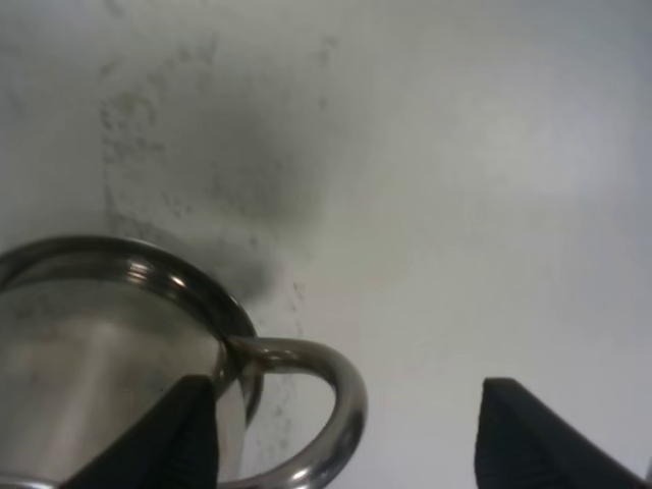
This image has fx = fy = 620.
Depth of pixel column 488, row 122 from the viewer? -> 17.6 centimetres
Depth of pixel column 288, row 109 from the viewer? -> 16.8 centimetres
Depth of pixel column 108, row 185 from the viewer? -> 17.2 centimetres
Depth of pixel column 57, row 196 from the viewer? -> 17.1 centimetres
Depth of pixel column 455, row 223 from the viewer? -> 18.9 centimetres
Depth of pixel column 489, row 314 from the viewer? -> 20.5 centimetres
